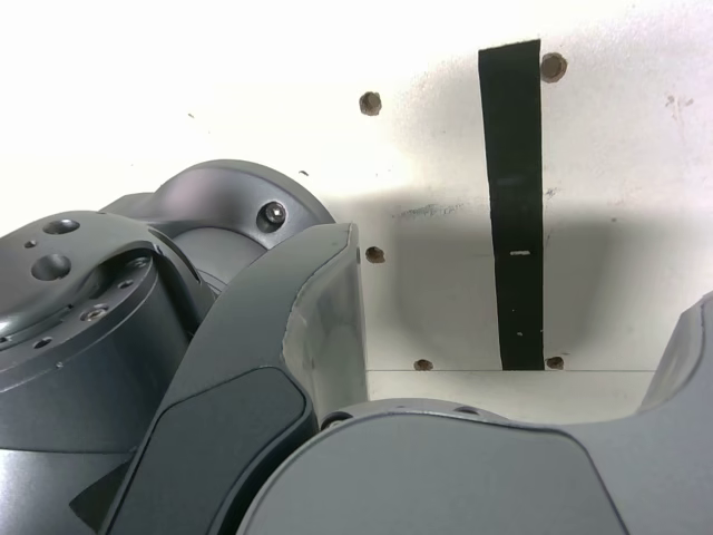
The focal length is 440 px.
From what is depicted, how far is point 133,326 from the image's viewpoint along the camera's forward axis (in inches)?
4.11

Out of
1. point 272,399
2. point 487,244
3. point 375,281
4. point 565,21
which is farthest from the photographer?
point 375,281

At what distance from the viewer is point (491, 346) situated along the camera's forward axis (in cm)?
21.4

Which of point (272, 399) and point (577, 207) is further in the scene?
point (577, 207)

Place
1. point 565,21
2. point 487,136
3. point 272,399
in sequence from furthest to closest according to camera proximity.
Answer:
point 487,136, point 565,21, point 272,399

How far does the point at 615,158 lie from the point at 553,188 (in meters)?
0.023

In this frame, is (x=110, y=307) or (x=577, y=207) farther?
(x=577, y=207)

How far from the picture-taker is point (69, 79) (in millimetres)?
186

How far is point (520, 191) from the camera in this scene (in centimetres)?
17.0

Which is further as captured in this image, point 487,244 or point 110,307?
point 487,244

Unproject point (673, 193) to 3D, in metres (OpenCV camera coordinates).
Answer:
(0.118, -0.028, 0.159)

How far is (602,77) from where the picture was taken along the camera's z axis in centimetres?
14.4

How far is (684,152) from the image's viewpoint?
15.1cm

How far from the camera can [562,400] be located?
22.3cm

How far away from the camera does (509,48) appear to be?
0.478 feet

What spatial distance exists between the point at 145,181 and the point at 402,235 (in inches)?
4.88

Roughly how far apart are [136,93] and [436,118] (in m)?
0.126

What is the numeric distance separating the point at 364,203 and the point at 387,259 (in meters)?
0.029

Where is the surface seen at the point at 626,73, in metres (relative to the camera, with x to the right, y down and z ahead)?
(0.090, -0.064, 0.142)

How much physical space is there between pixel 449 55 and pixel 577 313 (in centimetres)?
12.4

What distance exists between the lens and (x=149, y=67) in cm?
17.5

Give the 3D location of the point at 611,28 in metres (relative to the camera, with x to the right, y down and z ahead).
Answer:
(0.082, -0.076, 0.137)

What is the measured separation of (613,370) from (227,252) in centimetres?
18.5
